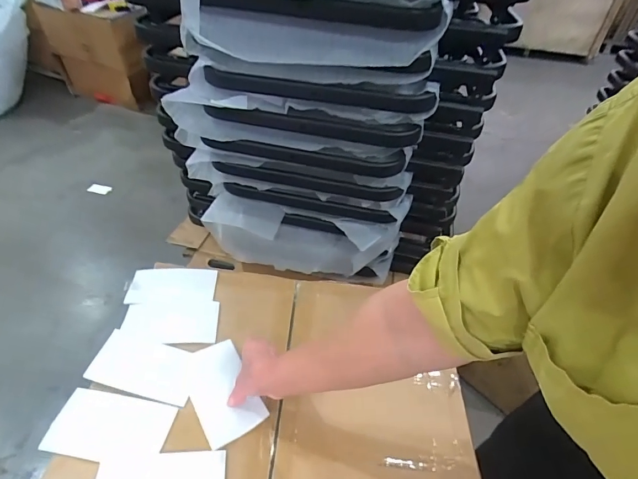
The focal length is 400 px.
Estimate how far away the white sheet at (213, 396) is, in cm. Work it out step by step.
Edge pixels: (197, 351), (242, 436)
Actual span: about 13.6 cm
Apparent span = sqrt((242 - 197)^2 + (436 - 351)^2) = 96 px
Distance from the camera = focal length * actual span / apparent span = 400 * 13.6 / 96 = 56.7 cm
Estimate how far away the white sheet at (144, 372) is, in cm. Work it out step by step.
Edge pixels: (90, 363), (189, 395)
Actual span: about 14.6 cm
Apparent span = sqrt((189 - 90)^2 + (395 - 363)^2) = 104 px
Distance from the camera = focal length * actual span / apparent span = 400 * 14.6 / 104 = 56.2 cm
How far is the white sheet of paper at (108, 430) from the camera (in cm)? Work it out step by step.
Edge pixels: (55, 418), (165, 440)
Actual span: about 14.0 cm
Apparent span = sqrt((165 - 55)^2 + (440 - 418)^2) = 112 px
Distance from the camera = focal length * actual span / apparent span = 400 * 14.0 / 112 = 50.0 cm
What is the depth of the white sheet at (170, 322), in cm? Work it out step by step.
Edge pixels: (122, 324), (218, 322)
Actual span: about 15.0 cm
Apparent span = sqrt((218 - 122)^2 + (324 - 322)^2) = 96 px
Distance from the camera = focal length * actual span / apparent span = 400 * 15.0 / 96 = 62.5 cm
